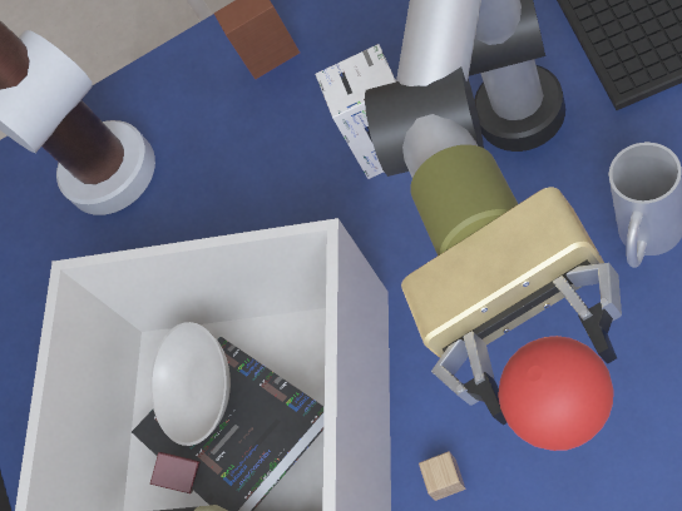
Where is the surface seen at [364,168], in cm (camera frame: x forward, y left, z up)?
(115.5, -2.6, 9.8)

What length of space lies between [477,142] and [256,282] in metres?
0.332

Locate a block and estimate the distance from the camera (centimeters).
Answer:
(441,476), 96.2 centimeters

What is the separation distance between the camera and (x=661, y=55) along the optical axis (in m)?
1.105

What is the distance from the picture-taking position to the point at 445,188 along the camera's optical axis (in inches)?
29.65

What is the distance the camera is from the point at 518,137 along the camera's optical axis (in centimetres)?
109.9

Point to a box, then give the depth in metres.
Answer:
[257, 31], 1.234 metres

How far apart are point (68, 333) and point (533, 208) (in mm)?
526

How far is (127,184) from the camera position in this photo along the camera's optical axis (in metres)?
1.241

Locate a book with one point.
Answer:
[246,436]

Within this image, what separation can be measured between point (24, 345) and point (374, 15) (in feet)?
1.898

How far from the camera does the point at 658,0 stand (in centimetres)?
113.8

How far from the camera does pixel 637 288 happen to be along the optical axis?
1014 millimetres

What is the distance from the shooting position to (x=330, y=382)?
0.887m

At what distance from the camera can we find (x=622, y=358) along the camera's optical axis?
38.89 inches

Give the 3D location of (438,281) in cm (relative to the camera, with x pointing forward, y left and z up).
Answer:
(73.1, -6.9, -1.8)
